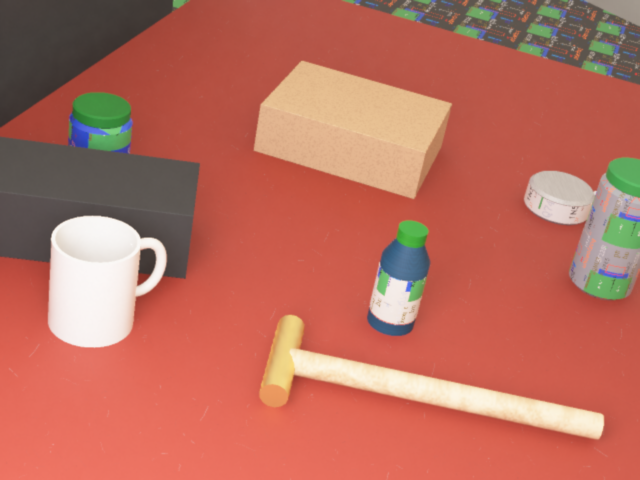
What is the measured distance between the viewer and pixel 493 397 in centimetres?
104.9

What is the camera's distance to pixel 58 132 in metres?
1.388

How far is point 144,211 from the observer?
1123mm

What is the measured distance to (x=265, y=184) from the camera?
4.480 feet

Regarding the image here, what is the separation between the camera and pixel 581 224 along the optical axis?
55.71 inches

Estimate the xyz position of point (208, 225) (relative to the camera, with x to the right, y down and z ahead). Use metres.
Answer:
(-0.127, -0.016, 1.265)

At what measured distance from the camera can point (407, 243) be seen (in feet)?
3.605

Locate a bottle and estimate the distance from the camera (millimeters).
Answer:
[400,281], 1110 millimeters

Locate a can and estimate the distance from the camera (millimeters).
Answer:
[559, 197], 1391 millimeters

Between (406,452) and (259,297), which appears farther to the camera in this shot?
(259,297)

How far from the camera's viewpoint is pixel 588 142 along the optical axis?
5.342 ft

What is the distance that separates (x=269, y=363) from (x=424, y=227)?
0.690 feet

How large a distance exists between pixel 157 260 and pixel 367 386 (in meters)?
0.240

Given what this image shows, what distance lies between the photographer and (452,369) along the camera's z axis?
1.116 metres

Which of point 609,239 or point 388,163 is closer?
point 609,239

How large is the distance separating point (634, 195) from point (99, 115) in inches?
23.35

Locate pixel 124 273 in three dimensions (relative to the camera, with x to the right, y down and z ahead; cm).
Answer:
(-18.0, 3.1, 102.2)

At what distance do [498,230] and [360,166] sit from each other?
18.9 centimetres

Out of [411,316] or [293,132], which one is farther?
[293,132]
